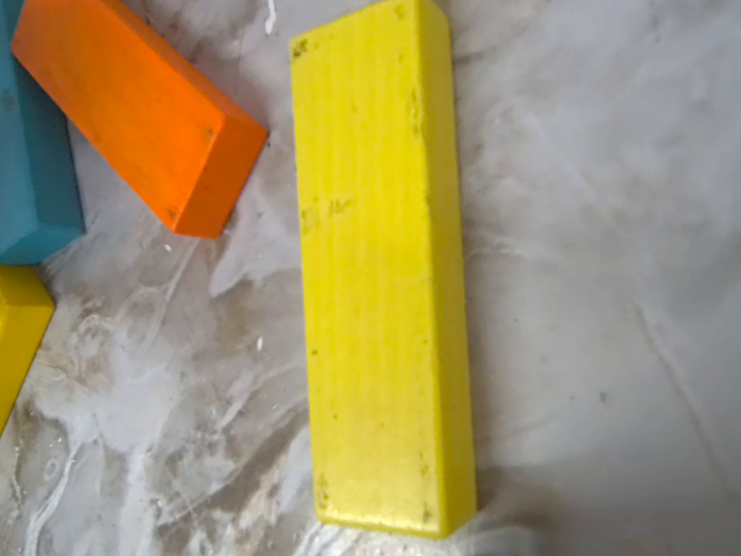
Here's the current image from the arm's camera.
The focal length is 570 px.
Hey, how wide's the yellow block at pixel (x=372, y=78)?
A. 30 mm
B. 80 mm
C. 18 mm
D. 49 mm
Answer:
A
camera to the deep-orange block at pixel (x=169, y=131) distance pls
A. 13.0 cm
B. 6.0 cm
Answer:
A
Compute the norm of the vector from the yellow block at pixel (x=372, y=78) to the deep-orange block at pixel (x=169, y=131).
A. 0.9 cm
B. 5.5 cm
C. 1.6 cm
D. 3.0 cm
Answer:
B
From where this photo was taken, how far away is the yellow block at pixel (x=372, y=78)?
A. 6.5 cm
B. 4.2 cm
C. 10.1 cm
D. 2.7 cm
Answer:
C
